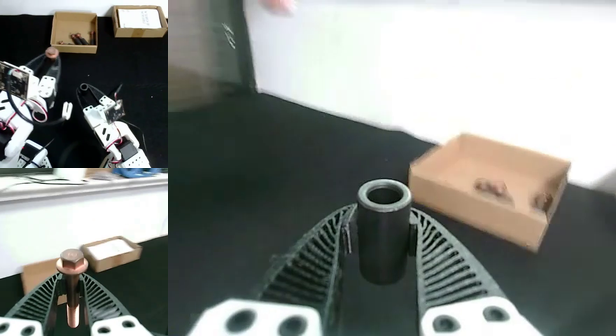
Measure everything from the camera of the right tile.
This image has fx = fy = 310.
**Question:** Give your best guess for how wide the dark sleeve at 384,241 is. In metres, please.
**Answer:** 0.019

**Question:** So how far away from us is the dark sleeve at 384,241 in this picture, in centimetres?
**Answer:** 11.3

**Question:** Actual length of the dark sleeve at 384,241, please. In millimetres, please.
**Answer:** 41

